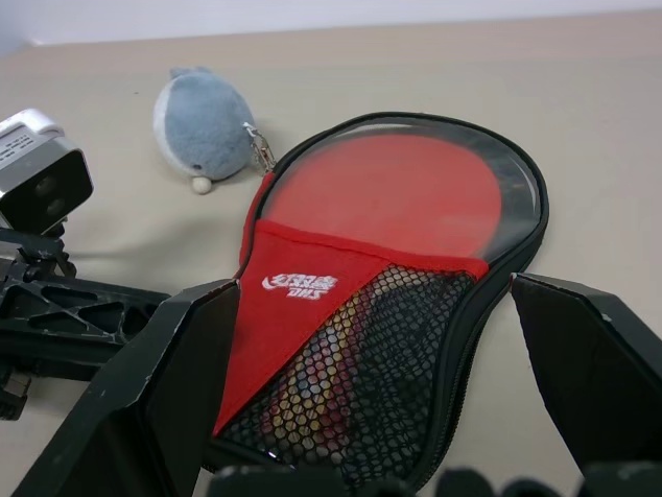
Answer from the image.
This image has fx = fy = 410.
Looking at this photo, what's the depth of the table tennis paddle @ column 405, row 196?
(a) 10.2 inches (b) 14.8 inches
(a) 10.2 inches

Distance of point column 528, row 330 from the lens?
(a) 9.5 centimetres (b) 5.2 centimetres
(a) 9.5 centimetres

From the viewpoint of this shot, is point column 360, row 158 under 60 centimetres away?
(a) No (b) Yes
(b) Yes

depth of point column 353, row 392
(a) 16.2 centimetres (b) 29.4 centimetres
(a) 16.2 centimetres

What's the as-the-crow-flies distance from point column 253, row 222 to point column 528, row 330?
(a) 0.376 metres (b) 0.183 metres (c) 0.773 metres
(b) 0.183 metres

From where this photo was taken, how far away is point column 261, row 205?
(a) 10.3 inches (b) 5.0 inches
(a) 10.3 inches

